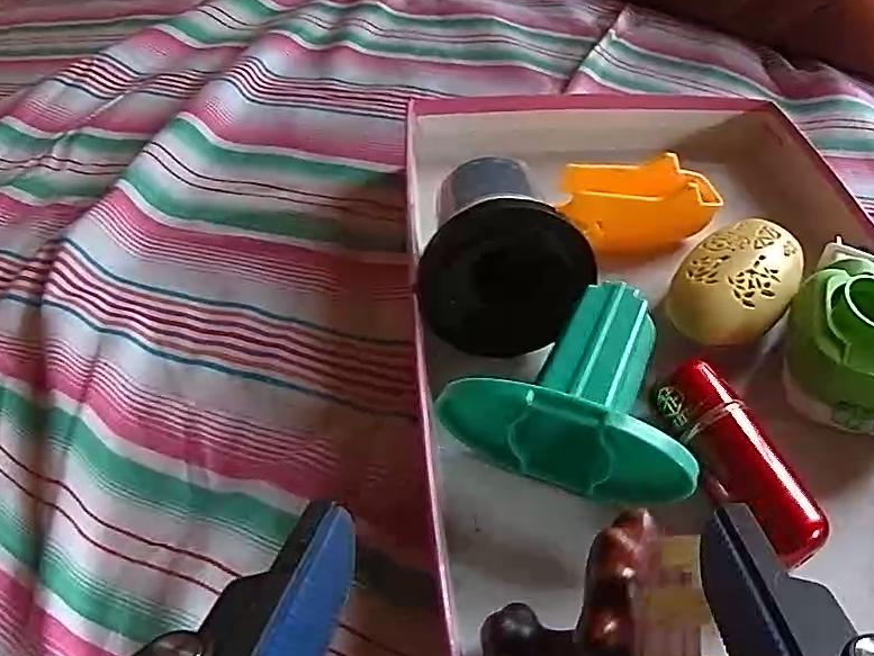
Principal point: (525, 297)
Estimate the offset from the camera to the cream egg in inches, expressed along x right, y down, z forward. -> [3.0, -0.9, 9.5]
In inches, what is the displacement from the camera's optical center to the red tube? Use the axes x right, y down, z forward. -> [2.5, 1.5, 7.6]
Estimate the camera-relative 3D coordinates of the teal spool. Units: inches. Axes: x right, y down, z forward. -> [0.5, 0.7, 7.2]
